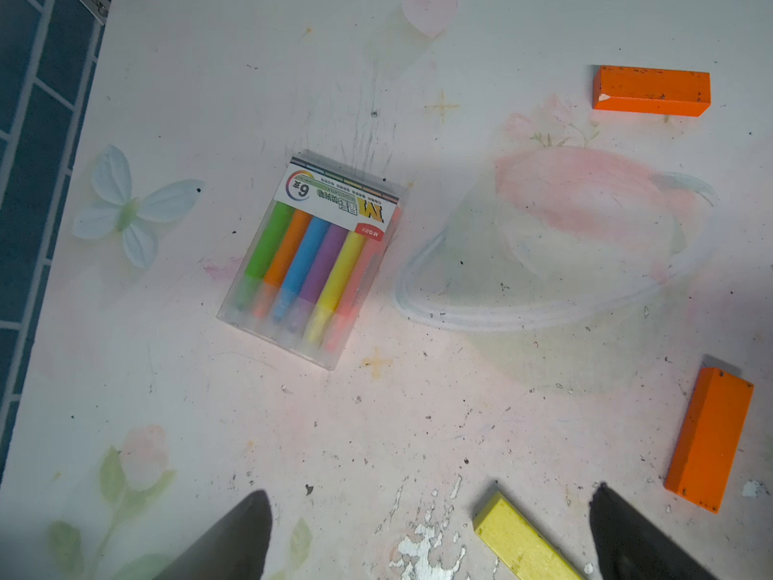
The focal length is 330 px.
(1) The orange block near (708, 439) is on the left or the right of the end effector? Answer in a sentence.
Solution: For alignment with the orange block near (708, 439), the direction of travel is right.
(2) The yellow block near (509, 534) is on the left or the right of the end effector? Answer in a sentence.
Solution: For alignment with the yellow block near (509, 534), the direction of travel is right.
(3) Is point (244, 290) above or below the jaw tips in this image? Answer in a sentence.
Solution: In the image, point (244, 290) is above the jaw tips.
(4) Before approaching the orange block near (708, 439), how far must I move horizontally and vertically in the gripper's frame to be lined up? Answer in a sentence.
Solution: In the end effector's frame, pointing the fingers straight at the orange block near (708, 439) calls for a shift of 0.194 m to the right and 0.092 m down.
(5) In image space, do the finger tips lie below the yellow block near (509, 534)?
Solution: No.
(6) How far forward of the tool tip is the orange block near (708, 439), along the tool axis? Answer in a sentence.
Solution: The fingertips would come level with the orange block near (708, 439) after a forward move of 0.100 m.
